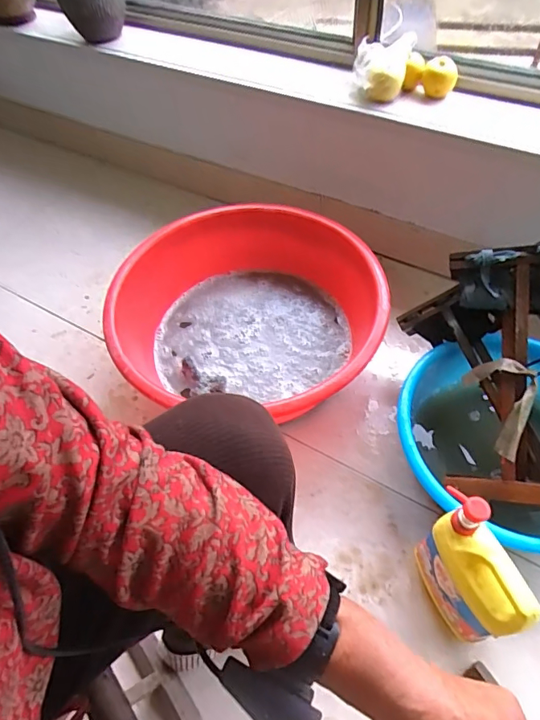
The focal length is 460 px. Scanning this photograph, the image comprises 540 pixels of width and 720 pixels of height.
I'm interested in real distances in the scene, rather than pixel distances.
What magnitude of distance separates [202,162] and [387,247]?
583 mm

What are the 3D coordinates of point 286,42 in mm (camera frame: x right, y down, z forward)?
(37, -708, 1033)

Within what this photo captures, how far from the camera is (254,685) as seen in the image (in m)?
0.304

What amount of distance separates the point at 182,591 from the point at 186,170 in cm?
130.4

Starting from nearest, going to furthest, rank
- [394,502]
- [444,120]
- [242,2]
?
[394,502]
[444,120]
[242,2]

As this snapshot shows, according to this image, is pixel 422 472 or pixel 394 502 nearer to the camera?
pixel 422 472

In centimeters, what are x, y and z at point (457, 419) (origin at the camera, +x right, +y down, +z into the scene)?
(37.3, 11.7, 91.9)

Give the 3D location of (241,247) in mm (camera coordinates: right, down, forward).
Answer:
(-68, -269, 1108)

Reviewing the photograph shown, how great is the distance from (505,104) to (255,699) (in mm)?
1016

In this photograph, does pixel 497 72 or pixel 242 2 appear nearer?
pixel 497 72

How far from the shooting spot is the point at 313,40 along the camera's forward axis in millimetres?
1033

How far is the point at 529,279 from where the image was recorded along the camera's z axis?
738 mm

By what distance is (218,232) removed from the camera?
1072 millimetres

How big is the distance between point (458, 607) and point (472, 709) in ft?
1.219

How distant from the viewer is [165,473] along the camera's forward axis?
0.324 metres

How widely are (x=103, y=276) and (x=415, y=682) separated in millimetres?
1164

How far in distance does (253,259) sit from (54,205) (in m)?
0.753

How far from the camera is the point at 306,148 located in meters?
1.151

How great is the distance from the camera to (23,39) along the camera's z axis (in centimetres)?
115.8

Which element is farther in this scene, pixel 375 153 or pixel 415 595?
pixel 375 153

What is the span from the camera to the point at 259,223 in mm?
1069

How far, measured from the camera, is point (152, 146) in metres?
1.347

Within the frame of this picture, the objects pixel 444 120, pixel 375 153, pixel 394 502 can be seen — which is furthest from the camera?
pixel 375 153
